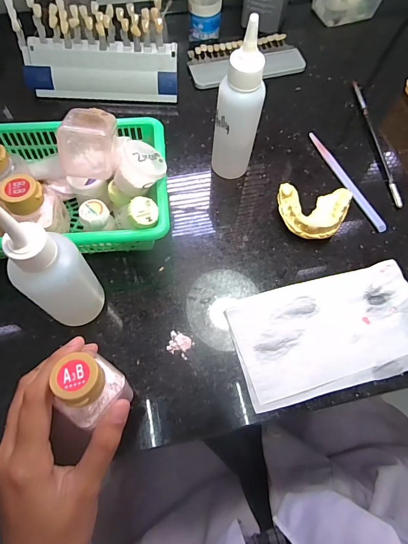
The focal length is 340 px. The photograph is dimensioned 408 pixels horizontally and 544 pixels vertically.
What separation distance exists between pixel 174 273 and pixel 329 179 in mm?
203

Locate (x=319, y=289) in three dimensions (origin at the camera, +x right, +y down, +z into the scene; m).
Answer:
(0.108, 0.016, 0.321)

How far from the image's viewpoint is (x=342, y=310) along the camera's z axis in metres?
0.312

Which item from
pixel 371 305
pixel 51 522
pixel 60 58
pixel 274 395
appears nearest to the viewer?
pixel 51 522

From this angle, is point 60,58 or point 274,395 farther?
point 60,58

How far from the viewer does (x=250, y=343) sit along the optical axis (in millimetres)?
298

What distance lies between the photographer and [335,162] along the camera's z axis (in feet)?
1.259

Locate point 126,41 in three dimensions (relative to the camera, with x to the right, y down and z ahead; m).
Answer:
(-0.086, -0.259, 0.386)

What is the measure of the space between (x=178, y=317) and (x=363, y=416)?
0.326m

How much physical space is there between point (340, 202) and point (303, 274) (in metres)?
0.080

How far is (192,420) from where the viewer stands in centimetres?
27.4

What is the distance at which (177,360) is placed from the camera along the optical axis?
0.292m

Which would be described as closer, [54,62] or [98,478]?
[98,478]

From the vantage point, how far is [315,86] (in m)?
0.438

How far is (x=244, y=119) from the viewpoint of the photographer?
307 millimetres

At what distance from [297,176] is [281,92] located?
0.129 meters

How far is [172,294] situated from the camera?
0.317 metres

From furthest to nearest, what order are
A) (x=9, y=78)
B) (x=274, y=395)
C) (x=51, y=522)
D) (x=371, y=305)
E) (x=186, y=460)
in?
(x=9, y=78) > (x=186, y=460) > (x=371, y=305) > (x=274, y=395) > (x=51, y=522)

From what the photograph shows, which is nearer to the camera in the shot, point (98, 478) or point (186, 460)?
point (98, 478)

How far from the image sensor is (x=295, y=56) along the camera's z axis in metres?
0.452

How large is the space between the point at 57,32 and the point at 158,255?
0.281 m

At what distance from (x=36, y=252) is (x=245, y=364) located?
183 mm

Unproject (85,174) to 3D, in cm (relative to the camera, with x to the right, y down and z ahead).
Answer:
(-9.8, -8.0, 28.5)
